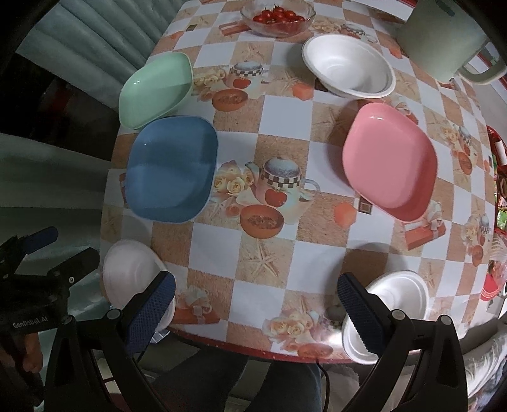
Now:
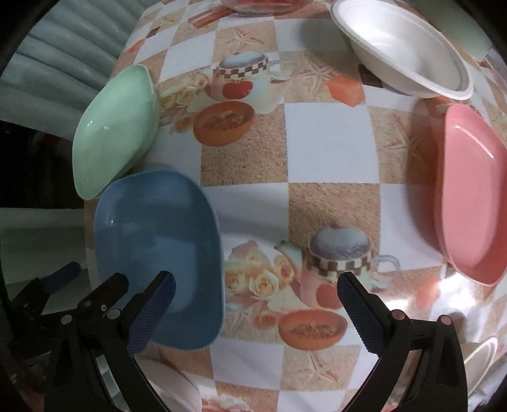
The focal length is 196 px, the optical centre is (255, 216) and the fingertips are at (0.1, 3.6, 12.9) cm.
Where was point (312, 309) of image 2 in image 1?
[262, 205]
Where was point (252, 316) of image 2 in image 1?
[225, 206]
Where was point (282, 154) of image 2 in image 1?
[258, 120]
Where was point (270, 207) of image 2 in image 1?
[245, 144]
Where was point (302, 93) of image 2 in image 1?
[276, 90]
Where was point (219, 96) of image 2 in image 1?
[230, 85]
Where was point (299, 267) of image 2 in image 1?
[257, 177]
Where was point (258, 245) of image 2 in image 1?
[236, 163]
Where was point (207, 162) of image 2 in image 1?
[217, 119]
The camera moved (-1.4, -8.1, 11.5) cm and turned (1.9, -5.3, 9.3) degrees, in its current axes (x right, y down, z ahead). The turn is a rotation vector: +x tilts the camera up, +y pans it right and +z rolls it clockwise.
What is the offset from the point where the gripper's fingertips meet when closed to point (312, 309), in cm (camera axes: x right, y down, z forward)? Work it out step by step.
In image 1: (262, 205)
Lens distortion: too large to triangulate
Depth by eye: about 13.4 cm
Right of the camera: about 4.4 cm
Down from the camera: about 7.2 cm
Offset = (right, down, depth) - fingertips = (4.4, 7.2, 13.4) - (0.1, 3.6, 12.9) = (4.3, 3.6, 0.5) cm
Would the fingertips close on that exact spot? no
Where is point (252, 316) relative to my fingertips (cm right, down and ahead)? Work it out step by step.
In image 1: (225, 206)
Lens distortion: too large to triangulate
Depth by eye: about 14.5 cm
Right of the camera: about -0.3 cm
Down from the camera: about 8.2 cm
Offset = (right, down, depth) - fingertips = (-0.3, 8.2, 14.5) - (0.1, 3.6, 12.9) = (-0.4, 4.6, 1.6) cm
Would the fingertips close on that exact spot? no
